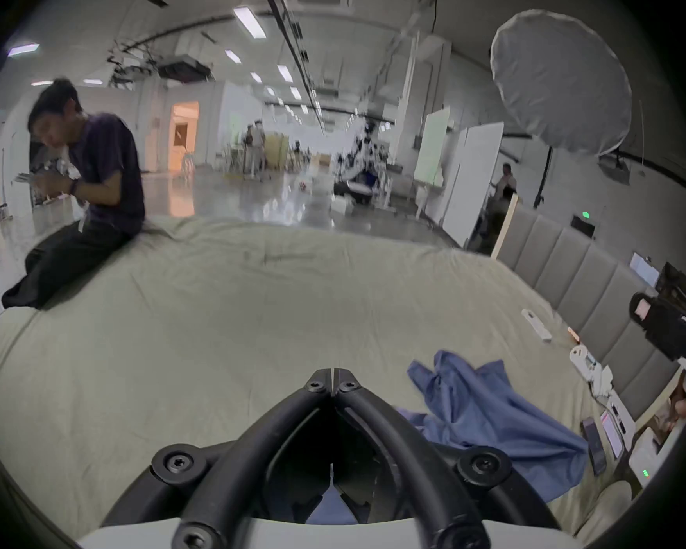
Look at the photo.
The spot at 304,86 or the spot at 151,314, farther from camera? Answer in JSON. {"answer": "spot at 304,86"}
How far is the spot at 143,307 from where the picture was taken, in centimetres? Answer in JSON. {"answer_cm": 33.0}
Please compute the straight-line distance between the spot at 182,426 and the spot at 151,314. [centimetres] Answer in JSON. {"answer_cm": 24.9}
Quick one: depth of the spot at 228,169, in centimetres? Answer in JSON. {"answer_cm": 519.5}
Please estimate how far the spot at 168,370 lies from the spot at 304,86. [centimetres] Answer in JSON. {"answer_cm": 769.5}
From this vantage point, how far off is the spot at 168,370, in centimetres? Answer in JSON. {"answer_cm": 24.6}
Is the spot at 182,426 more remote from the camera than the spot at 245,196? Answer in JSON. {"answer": false}
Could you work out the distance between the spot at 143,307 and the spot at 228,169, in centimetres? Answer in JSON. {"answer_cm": 634.0}
